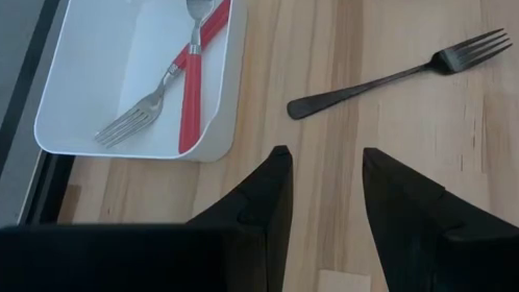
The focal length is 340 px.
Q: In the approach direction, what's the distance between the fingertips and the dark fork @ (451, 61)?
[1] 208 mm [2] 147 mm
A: 1
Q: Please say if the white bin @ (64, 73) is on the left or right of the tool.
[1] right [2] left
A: 2
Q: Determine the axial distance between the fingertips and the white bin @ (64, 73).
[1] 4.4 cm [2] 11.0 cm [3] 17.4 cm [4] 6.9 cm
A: 3
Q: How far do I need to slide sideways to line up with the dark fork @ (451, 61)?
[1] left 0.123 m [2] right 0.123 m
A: 2
